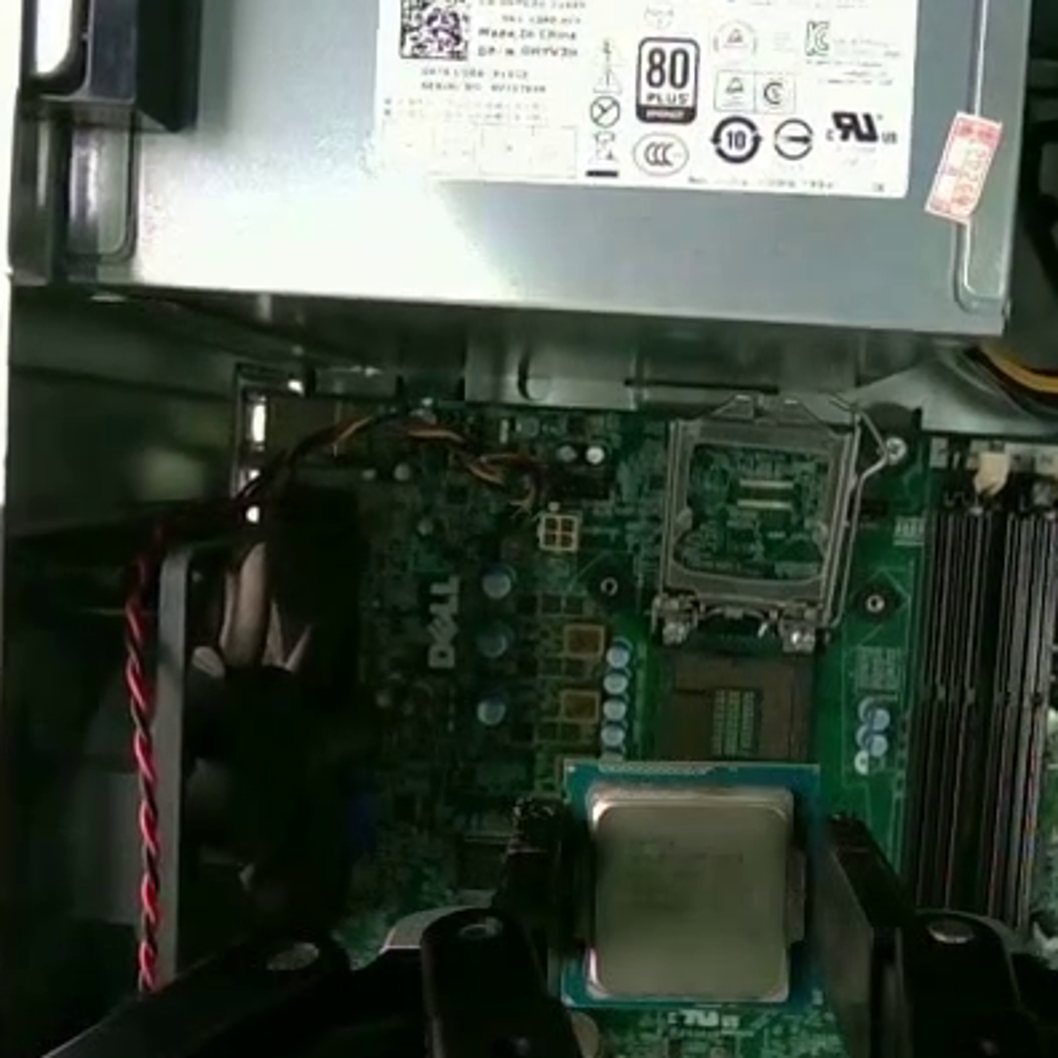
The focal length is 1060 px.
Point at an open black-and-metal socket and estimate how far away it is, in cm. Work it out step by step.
Position in the image: (754, 527)
Endpoints: (754, 616), (764, 416)
Apparent size = sqrt((764 - 754)^2 + (616 - 416)^2) = 200 px
True size: about 5.5 cm
Distance from the camera = focal length * true size / apparent size = 1060 * 5.5 / 200 = 29.1 cm
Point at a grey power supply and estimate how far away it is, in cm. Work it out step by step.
Position in the image: (631, 73)
Endpoints: (207, 52), (1020, 100)
Apparent size = sqrt((1020 - 207)^2 + (100 - 52)^2) = 814 px
True size: about 11.8 cm
Distance from the camera = focal length * true size / apparent size = 1060 * 11.8 / 814 = 15.4 cm
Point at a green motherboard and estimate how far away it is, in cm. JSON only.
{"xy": [471, 661], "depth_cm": 30.1}
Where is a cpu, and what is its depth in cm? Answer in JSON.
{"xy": [693, 893], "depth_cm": 15.6}
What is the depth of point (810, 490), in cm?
29.6
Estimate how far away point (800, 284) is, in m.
0.154
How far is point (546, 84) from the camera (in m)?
0.153
